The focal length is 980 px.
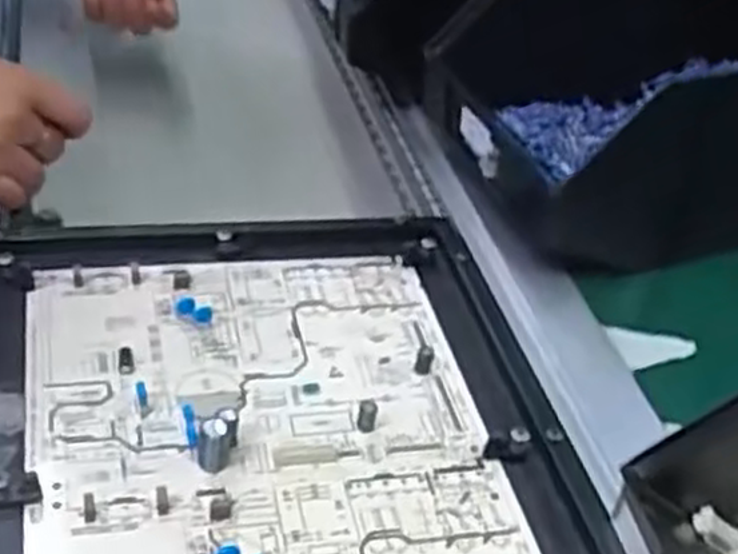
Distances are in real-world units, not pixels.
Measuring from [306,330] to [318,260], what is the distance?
2.32 inches

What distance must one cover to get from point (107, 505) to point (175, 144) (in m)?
0.582

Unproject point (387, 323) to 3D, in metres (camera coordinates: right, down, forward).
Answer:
(0.009, 0.024, 0.498)

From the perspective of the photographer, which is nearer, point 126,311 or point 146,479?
point 146,479

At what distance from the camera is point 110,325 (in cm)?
46.3

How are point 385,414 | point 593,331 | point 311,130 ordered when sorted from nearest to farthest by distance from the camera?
point 385,414 < point 593,331 < point 311,130

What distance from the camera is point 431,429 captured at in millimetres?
444

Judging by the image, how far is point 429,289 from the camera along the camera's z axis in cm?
53.4

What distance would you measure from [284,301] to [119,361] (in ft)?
0.310

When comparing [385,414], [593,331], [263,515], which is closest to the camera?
[263,515]

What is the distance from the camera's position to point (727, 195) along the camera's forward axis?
1.763ft

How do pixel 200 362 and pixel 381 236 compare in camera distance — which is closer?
pixel 200 362

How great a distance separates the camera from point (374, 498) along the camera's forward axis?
15.97 inches

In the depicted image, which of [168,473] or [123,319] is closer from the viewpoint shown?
[168,473]

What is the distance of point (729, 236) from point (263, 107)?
19.18 inches

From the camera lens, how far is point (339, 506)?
0.399 meters

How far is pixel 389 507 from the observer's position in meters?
0.403

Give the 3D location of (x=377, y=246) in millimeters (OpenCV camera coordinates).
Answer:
(4, -17, 544)

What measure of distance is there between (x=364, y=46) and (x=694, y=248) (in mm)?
234

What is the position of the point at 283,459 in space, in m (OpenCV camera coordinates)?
(-0.037, 0.078, 0.413)

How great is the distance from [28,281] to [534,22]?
1.060ft

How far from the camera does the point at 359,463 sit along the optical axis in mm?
418

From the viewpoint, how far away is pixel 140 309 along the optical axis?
1.560 feet
